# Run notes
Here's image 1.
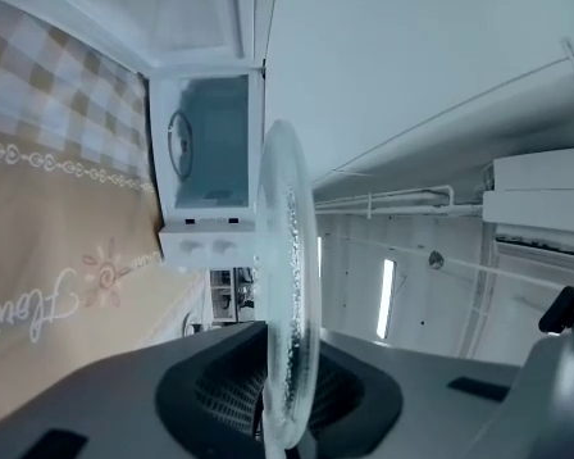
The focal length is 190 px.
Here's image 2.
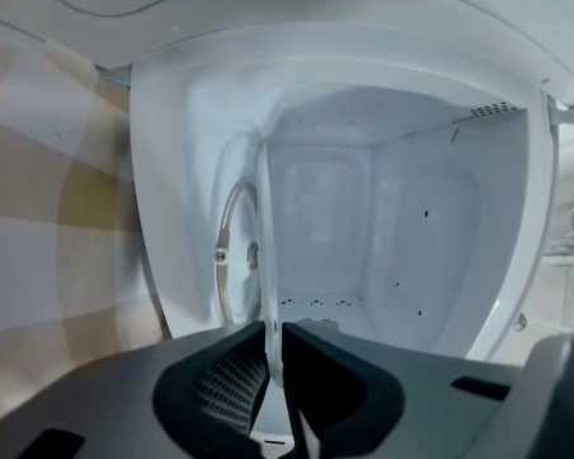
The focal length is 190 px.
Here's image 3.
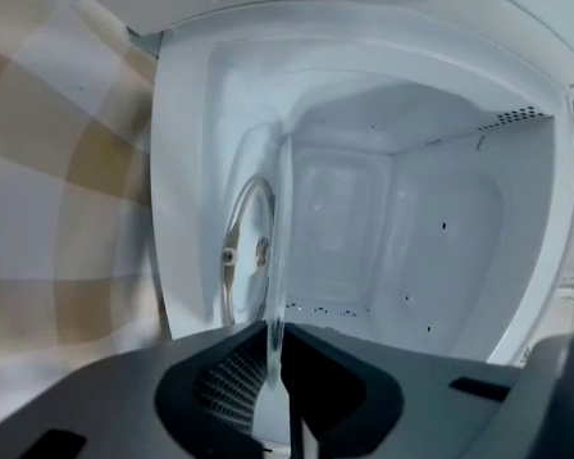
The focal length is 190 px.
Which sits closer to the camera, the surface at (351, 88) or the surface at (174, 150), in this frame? the surface at (174, 150)
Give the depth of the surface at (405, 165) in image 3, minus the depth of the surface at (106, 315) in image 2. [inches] 6.8 in
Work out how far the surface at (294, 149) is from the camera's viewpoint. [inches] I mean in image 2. 11.8 in
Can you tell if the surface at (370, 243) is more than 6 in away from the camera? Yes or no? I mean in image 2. yes
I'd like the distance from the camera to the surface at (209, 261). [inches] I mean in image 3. 3.7 in
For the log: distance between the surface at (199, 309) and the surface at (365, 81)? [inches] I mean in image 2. 5.6 in
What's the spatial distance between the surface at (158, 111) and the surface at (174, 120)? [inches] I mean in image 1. 3.4 in
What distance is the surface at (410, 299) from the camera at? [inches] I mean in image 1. 115.4 in
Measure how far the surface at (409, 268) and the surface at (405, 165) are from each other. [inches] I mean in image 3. 5.6 in
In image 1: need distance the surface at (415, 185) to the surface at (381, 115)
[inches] 75.5 in
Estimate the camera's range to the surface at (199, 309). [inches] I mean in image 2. 3.7 in
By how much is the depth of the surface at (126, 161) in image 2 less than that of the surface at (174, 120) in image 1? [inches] 11.7 in
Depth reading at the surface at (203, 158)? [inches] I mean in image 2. 3.7 in
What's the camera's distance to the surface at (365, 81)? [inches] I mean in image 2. 3.0 in
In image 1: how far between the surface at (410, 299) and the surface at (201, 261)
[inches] 141.5 in
